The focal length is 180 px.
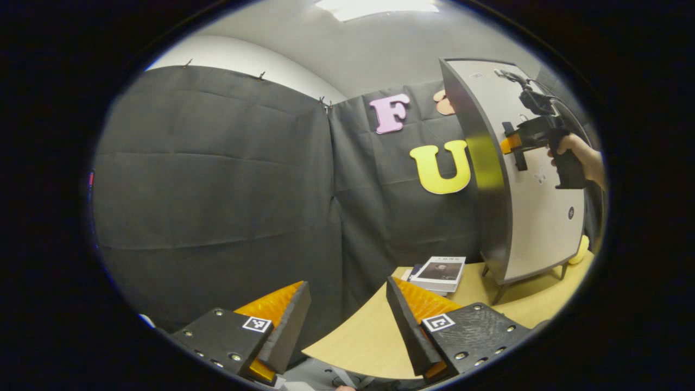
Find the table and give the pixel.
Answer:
(369,336)

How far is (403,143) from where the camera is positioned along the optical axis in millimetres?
1005

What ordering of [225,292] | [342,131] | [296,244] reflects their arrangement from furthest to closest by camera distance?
[342,131]
[296,244]
[225,292]

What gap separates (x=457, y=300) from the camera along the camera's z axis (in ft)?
1.437

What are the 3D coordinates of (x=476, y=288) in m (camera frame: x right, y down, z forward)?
(0.541, 0.427, 0.469)

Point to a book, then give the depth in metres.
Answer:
[443, 271], 0.529 metres

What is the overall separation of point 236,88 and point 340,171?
0.909 m

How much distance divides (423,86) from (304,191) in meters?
1.194

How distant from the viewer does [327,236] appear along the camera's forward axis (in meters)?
0.984

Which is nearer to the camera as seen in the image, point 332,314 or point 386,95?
point 332,314

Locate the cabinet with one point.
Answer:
(535, 190)

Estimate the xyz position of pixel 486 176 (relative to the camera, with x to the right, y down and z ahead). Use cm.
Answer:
(48.3, -8.1, 45.1)

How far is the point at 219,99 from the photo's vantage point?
1.777 ft

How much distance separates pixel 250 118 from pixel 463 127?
1.015 m

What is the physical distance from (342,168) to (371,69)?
2100 millimetres

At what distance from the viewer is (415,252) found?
938 millimetres

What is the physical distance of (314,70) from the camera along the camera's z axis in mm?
1817

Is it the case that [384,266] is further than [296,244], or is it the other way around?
[384,266]

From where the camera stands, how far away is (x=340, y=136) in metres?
1.187

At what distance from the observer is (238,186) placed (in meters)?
0.623
